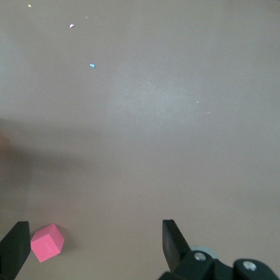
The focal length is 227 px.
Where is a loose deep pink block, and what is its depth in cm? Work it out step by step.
Position in the image: (46, 243)
Opposite edges: (40, 230), (54, 255)
Size in the image = √((54 - 40)² + (255 - 230)²) = 29 px
Real size ≈ 7.7 cm
Depth = focal length × real size / size in the image = 227 × 7.7 / 29 = 60.3 cm
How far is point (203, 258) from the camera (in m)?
0.101
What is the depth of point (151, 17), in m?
0.554
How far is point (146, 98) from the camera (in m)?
0.580
